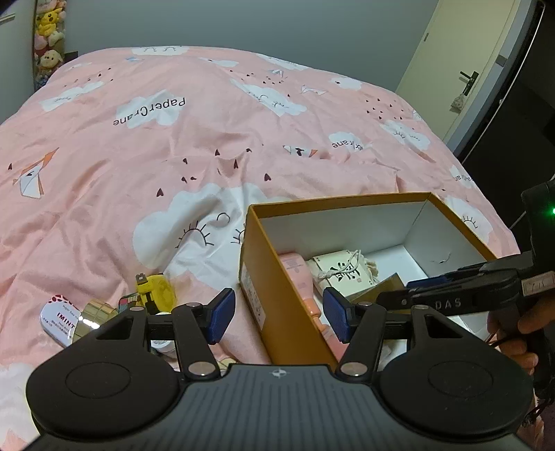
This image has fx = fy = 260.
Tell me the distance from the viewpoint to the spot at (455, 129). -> 172.1 centimetres
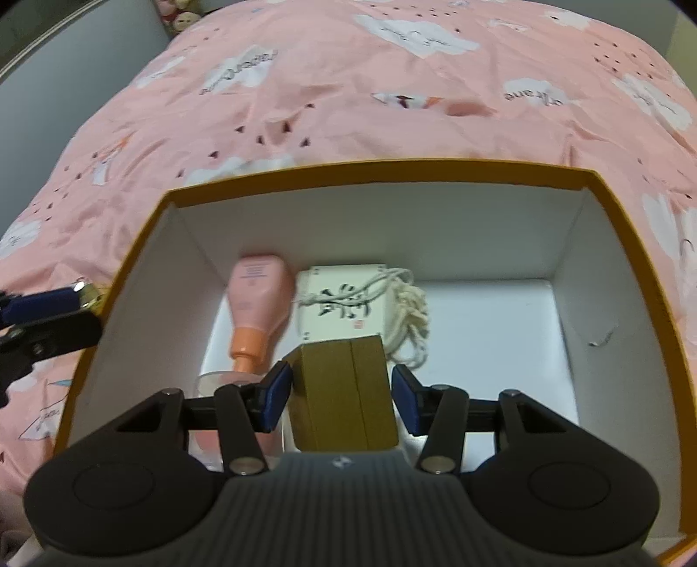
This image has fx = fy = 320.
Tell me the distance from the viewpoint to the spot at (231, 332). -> 26.5 centimetres
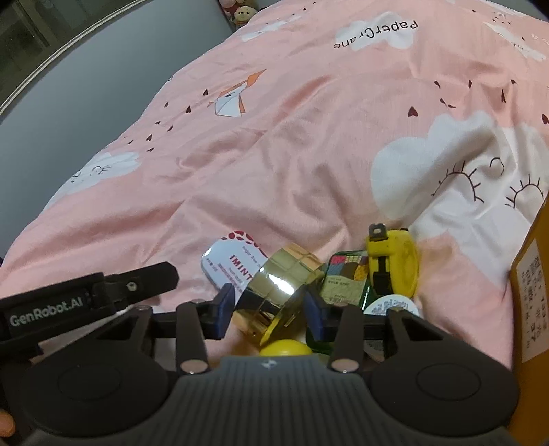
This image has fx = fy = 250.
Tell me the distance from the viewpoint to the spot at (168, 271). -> 13.2 centimetres
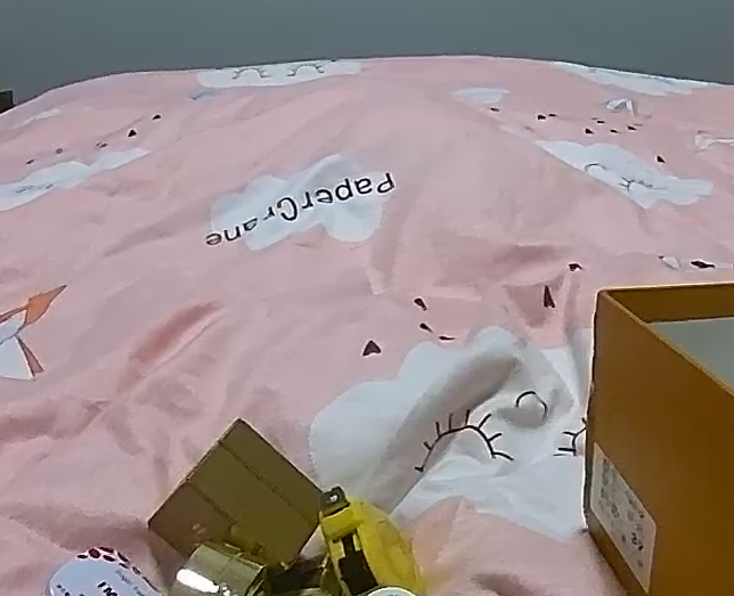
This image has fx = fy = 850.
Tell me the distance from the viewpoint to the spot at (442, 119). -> 81.6 centimetres
